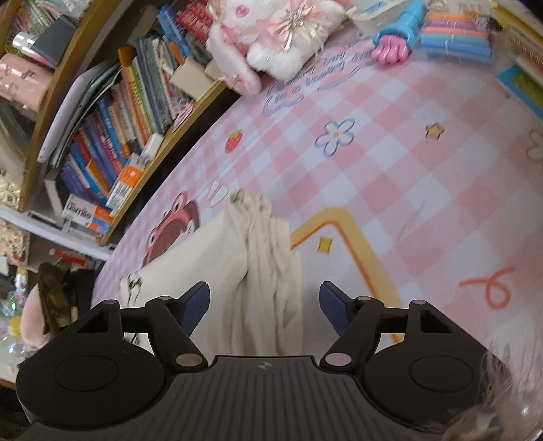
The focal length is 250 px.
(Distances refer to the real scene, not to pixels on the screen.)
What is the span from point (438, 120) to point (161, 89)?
487 mm

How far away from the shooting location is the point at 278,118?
0.966 feet

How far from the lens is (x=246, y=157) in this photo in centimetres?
31.0

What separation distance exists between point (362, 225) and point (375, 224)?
0.41 inches

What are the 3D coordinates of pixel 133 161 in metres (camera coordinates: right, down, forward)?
(-0.294, -0.147, 0.513)

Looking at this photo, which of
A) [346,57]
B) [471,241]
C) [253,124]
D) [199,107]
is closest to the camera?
[471,241]

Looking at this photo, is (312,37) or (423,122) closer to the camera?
(423,122)

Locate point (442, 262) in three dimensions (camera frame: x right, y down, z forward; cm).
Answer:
(10.7, 2.2, 12.2)

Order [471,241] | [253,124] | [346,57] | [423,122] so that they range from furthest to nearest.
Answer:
[253,124]
[346,57]
[423,122]
[471,241]

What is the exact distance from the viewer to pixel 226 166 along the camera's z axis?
33.7cm

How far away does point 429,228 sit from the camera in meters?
0.135

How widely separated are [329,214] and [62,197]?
0.701m

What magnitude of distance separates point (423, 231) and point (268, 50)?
28.4cm

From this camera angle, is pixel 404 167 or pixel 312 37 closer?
pixel 404 167

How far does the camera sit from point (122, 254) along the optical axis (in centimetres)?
55.7

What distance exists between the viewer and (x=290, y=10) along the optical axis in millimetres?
239

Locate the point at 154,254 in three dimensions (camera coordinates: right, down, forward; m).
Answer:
(-0.183, 0.047, 0.405)

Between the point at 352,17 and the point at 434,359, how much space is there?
357 mm

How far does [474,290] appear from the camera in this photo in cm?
10.2

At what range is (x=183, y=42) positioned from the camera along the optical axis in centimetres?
36.8

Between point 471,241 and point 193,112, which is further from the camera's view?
point 193,112

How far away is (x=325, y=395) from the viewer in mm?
44

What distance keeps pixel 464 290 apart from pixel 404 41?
231 mm
